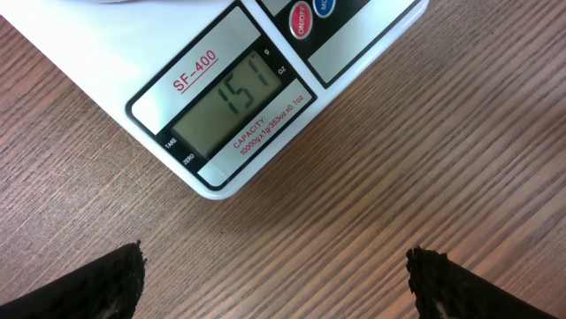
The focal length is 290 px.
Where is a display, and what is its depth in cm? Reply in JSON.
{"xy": [234, 97], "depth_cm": 13.0}
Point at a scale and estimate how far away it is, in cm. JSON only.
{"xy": [213, 73], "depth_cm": 12.5}
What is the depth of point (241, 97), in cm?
13.0
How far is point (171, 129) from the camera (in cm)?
12.7
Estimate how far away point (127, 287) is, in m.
0.087
